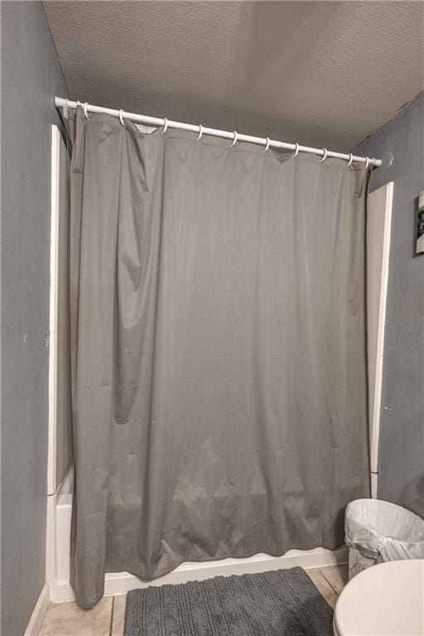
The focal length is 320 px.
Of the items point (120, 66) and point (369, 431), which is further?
point (369, 431)

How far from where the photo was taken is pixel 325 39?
1.18 meters

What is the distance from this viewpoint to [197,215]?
4.98 ft

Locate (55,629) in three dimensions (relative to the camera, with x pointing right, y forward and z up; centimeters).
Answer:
(-61, 124, -122)

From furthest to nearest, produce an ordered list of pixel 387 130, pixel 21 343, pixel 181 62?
pixel 387 130
pixel 181 62
pixel 21 343

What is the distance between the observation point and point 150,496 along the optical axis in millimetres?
1412

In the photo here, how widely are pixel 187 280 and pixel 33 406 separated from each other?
805mm

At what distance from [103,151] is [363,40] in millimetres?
1095

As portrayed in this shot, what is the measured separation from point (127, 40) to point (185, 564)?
2.26 m

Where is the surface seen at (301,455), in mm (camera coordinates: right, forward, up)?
(456, 1631, -706)

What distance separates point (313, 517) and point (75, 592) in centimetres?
115

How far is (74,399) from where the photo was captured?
53.3 inches

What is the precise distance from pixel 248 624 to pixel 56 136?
2130 millimetres

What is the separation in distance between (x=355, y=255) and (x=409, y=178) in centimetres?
42

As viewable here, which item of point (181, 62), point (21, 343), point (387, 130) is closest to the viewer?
point (21, 343)

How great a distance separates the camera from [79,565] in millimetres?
1298

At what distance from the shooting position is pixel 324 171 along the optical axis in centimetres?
164

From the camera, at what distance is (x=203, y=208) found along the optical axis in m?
1.52

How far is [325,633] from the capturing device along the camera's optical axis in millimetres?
1300

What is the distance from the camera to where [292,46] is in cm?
121

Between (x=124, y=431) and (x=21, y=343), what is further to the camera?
(x=124, y=431)

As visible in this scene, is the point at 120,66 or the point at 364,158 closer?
the point at 120,66

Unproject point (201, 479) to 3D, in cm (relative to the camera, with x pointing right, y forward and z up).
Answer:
(-5, 153, -77)
